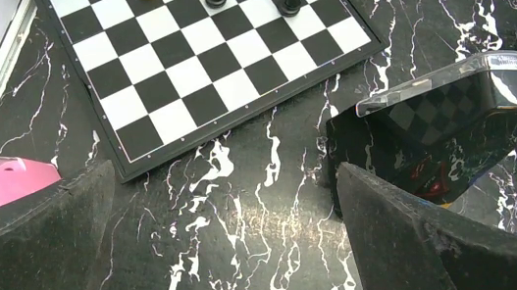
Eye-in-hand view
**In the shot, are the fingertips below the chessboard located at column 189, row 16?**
Yes

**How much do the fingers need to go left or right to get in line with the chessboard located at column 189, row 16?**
Left: 4.3 centimetres

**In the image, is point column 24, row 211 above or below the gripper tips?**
Below

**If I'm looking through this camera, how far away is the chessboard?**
About 41.5 centimetres

